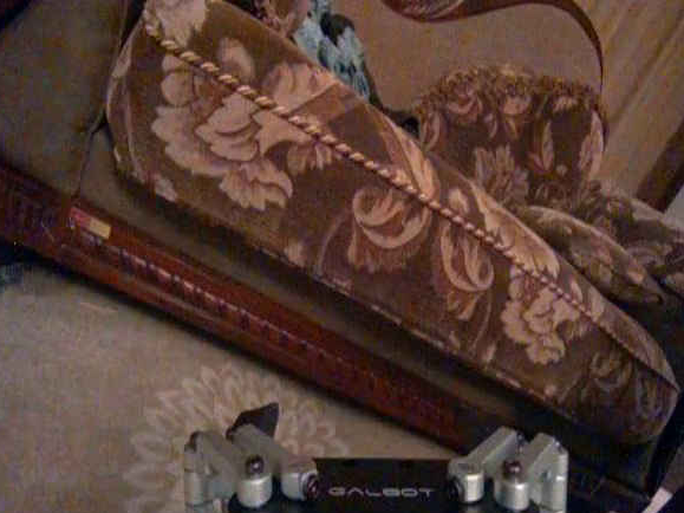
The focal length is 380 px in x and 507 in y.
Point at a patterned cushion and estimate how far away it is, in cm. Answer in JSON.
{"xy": [230, 127], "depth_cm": 50.7}
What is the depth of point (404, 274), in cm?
63.0
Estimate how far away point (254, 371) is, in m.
0.81
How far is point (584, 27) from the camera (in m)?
1.57
